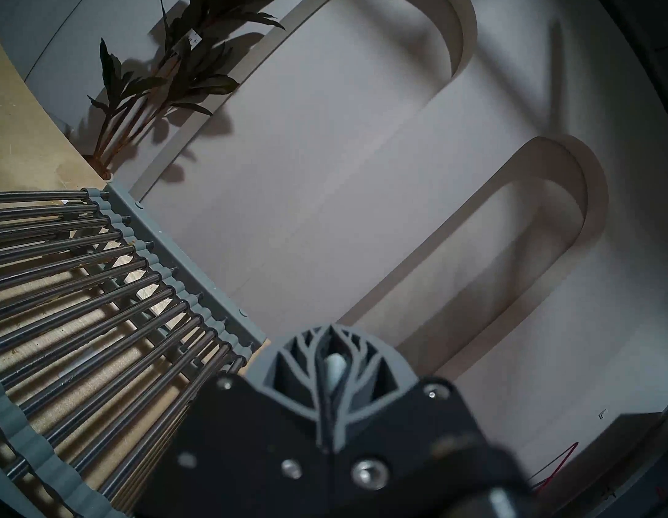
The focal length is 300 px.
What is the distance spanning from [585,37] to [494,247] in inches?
54.10

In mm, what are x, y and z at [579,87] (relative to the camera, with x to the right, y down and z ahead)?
(1376, -940, 1375)

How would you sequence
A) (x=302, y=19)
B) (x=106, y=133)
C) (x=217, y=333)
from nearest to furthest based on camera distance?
(x=217, y=333) → (x=106, y=133) → (x=302, y=19)

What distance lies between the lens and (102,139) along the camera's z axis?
1.323m

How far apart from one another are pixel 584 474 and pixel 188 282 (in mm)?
4102

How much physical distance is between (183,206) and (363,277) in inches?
43.77

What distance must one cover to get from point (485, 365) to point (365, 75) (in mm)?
1813

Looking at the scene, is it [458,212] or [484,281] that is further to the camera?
[484,281]

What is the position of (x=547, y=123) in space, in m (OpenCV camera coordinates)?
(1.146, -0.715, 1.422)

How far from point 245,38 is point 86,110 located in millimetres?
1058

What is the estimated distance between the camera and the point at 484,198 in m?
1.707

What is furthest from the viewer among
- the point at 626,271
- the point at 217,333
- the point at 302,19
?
the point at 626,271

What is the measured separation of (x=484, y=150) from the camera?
144.8 centimetres

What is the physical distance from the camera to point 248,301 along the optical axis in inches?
63.38

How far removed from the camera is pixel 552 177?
1.687 metres

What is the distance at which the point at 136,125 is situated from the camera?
1362mm

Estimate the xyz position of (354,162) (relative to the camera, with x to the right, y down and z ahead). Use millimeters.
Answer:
(114, -531, 1635)

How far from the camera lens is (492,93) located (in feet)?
4.529

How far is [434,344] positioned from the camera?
1.922m

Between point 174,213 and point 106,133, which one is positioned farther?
point 174,213

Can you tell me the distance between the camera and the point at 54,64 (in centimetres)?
141.4

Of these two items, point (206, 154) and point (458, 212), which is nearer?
point (206, 154)

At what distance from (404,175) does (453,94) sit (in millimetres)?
474
